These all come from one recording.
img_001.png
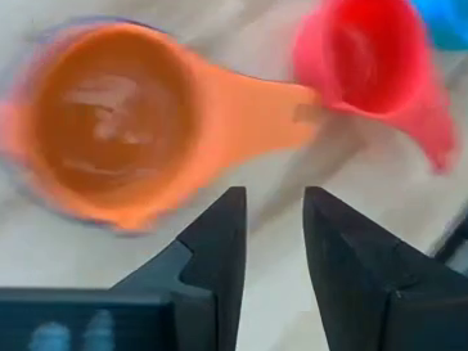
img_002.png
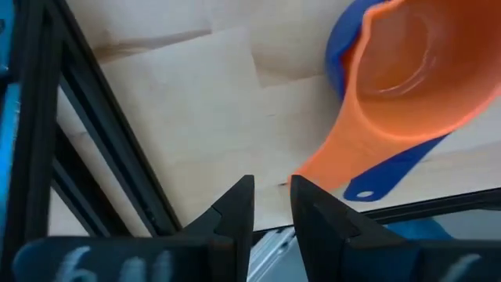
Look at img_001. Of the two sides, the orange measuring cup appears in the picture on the left.
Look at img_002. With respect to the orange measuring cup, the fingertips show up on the left side of the frame.
